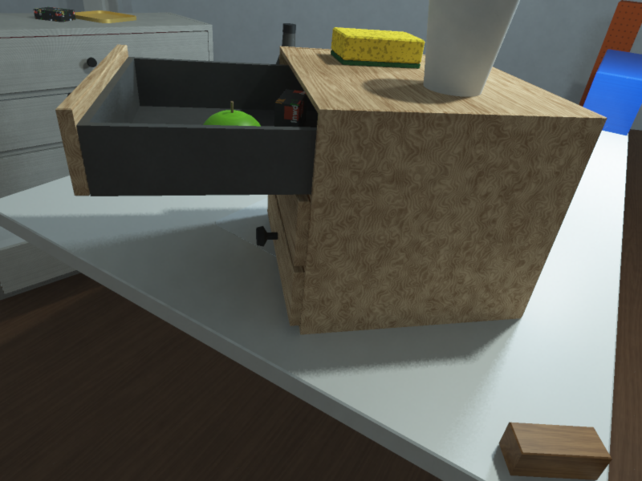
### Estimate the camera's range to the block at pixel (554, 451).
Approximately 384 mm.

### the spot at pixel (420, 321) further than 400 mm from cam
Yes or no?
Yes.

### How far off is the sponge at pixel (376, 48) from whoever took this picture?
Somewhere near 548 mm.

